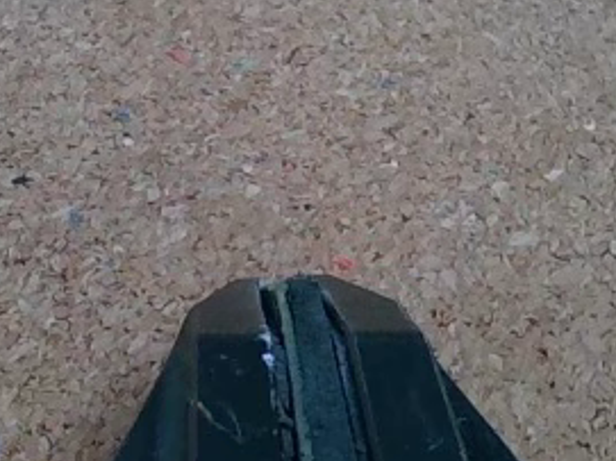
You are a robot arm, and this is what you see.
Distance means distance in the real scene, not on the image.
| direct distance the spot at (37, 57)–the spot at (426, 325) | 69 millimeters |
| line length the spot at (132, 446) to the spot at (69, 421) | 25 millimeters |
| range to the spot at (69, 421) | 96 millimeters |
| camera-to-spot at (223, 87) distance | 132 millimeters |
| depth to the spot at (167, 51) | 135 millimeters |
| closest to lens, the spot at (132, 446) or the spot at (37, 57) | The spot at (132, 446) |
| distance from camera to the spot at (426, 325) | 111 millimeters |
